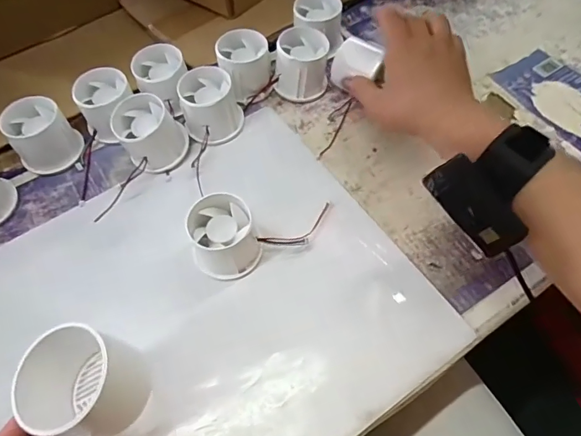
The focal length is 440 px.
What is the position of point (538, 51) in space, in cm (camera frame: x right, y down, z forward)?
(28.2, -18.9, 50.0)

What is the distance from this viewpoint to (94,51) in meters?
0.70

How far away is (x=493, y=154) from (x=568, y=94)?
9.31 inches

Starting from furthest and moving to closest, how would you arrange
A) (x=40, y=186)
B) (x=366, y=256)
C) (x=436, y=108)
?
1. (x=40, y=186)
2. (x=366, y=256)
3. (x=436, y=108)

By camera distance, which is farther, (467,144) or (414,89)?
(414,89)

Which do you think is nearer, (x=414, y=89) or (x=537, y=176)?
(x=537, y=176)

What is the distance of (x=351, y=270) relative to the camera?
374 mm

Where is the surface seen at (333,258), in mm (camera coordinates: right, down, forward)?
(37, 35, 378)

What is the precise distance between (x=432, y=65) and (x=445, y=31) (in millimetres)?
48

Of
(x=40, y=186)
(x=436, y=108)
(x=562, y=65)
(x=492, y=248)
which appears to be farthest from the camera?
(x=562, y=65)

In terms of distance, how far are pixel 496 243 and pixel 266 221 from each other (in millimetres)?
183

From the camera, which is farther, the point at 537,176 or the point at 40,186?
the point at 40,186

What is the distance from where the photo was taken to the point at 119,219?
38.0cm

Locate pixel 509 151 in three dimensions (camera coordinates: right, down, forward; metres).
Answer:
(0.148, -0.045, 0.298)

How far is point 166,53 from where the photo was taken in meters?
0.44

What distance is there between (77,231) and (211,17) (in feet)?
1.02

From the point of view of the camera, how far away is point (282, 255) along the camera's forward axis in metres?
0.38

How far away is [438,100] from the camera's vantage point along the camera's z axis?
1.116 feet

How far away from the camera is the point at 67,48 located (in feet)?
2.19

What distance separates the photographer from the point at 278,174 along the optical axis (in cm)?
41.3

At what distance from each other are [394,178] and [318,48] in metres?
0.15

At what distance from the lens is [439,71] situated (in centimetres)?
35.3

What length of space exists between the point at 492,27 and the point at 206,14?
13.48 inches
